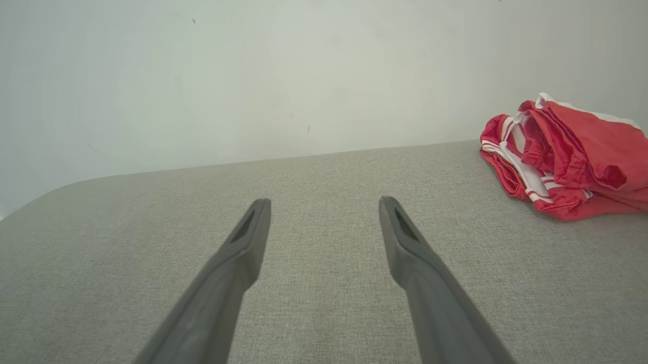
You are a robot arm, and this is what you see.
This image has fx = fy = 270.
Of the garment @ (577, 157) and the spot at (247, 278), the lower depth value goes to the spot at (247, 278).
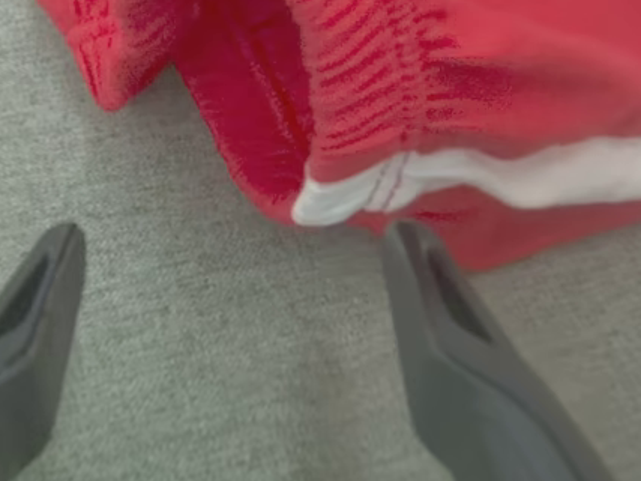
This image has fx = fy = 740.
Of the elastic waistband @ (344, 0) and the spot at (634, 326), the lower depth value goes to the elastic waistband @ (344, 0).
